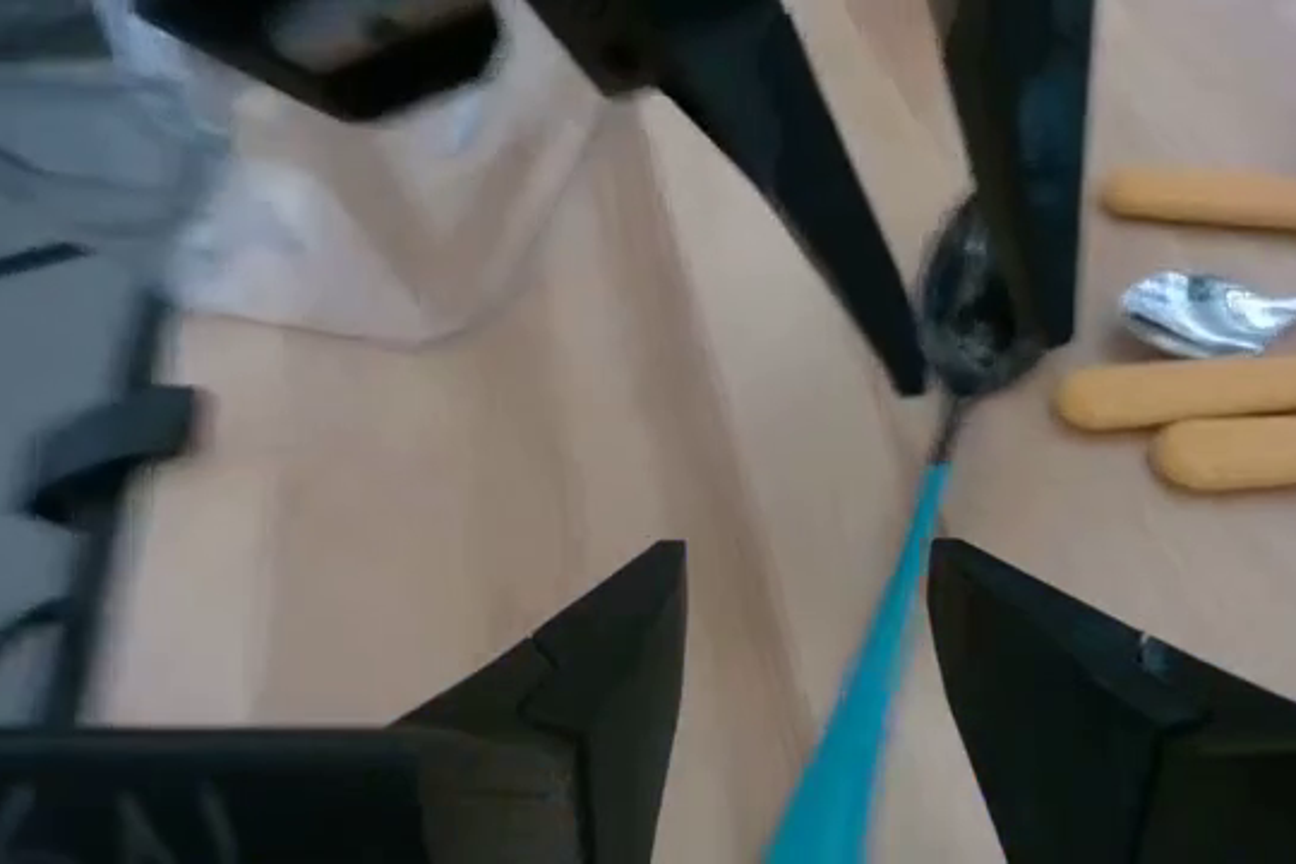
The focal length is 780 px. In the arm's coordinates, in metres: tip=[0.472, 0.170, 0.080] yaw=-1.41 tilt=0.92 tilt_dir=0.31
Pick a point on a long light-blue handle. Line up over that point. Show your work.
Long light-blue handle: pixel (884, 649)
Spot straight below the gripper: (845, 696)
Error right in the image ≈ 0.010 m
Error up in the image ≈ 0.011 m
Image right, in the arm's axes = (cos(yaw), sin(yaw)) = (cos(-1.41), sin(-1.41)) = (0.160, -0.987)
Image up, in the arm's axes = (-sin(yaw), cos(yaw)) = (0.987, 0.160)
Move = error right * image right + error up * image up = 0.010 * (0.160, -0.987) + 0.011 * (0.987, 0.160) = (0.012, -0.008) m
Target = tip + move = (0.472, 0.170) + (0.012, -0.008) = (0.484, 0.162) m
Distance to move = sqrt(0.012^2 + (-0.008)^2) = 0.014 m
Already lined up (within 0.02 m)? 0.014 < 0.02, so yes
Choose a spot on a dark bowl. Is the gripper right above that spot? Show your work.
Dark bowl: pixel (968, 313)
Spot straight below the gripper: (845, 696)
Error right in the image ≈ 0.041 m
Error up in the image ≈ 0.097 m
Image right, in the arm's axes = (cos(yaw), sin(yaw)) = (cos(-1.41), sin(-1.41)) = (0.160, -0.987)
Image up, in the arm's axes = (-sin(yaw), cos(yaw)) = (0.987, 0.160)
Move = error right * image right + error up * image up = 0.041 * (0.160, -0.987) + 0.097 * (0.987, 0.160) = (0.102, -0.025) m
Target = tip + move = (0.472, 0.170) + (0.102, -0.025) = (0.574, 0.145) m
Distance to move = sqrt(0.102^2 + (-0.025)^2) = 0.105 m
Lined up (within 0.02 m)? 0.105 >= 0.02, so no
